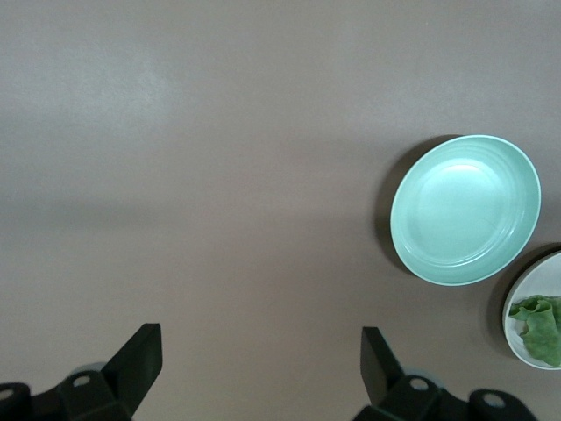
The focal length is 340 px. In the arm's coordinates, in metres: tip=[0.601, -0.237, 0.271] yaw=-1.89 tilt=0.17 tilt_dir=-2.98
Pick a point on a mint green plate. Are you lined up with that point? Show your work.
Mint green plate: pixel (466, 205)
Spot straight below the gripper: (257, 211)
Offset right in the image ≈ 0.275 m
Offset up in the image ≈ -0.002 m
Image right, in the arm's axes = (cos(yaw), sin(yaw)) = (cos(-1.89), sin(-1.89)) = (-0.314, -0.949)
Image up, in the arm's axes = (-sin(yaw), cos(yaw)) = (0.949, -0.314)
Move = offset right · image right + offset up · image up = 0.275 · (-0.314, -0.949) + (-0.002) · (0.949, -0.314) = (-0.088, -0.260) m
Target = tip + move = (0.601, -0.237) + (-0.088, -0.260) = (0.513, -0.497) m
Distance to move = √((-0.088)² + (-0.260)²) = 0.274 m
Lined up (within 0.02 m)? 0.274 ≥ 0.02, so no
